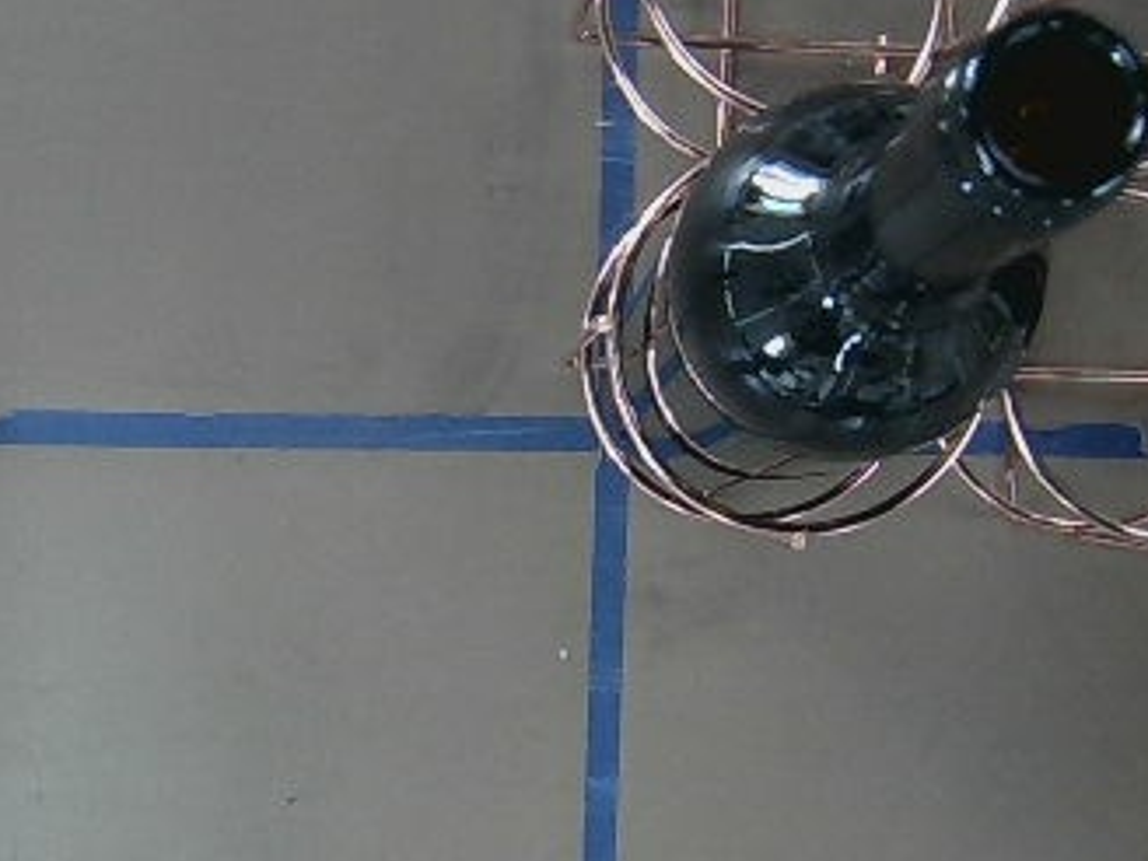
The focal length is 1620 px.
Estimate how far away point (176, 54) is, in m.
0.452
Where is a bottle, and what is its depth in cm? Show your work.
Position in the image: (852, 288)
Edges: (755, 124), (1042, 298)
Span in pixels = √((1042 − 755)² + (298 − 124)²) = 336 px
Real span ≈ 6.2 cm
Depth = focal length × real span / span in pixels = 1620 × 6.2 / 336 = 29.9 cm
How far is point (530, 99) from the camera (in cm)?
45.5
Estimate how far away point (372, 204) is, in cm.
45.8
